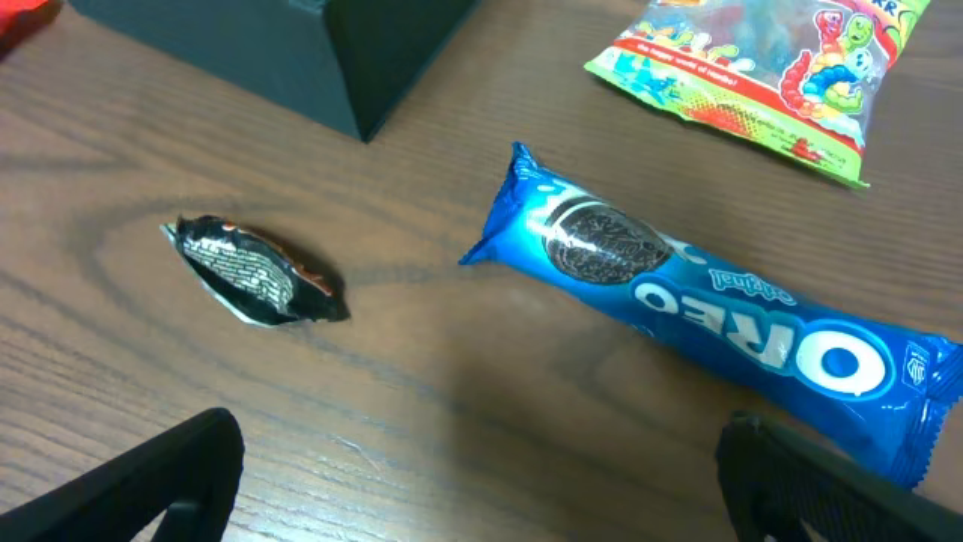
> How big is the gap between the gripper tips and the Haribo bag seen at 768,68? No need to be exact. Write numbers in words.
twenty-four centimetres
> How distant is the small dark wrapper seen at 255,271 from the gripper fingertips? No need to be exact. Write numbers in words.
fourteen centimetres
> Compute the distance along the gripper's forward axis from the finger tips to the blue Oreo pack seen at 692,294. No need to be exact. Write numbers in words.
eight centimetres
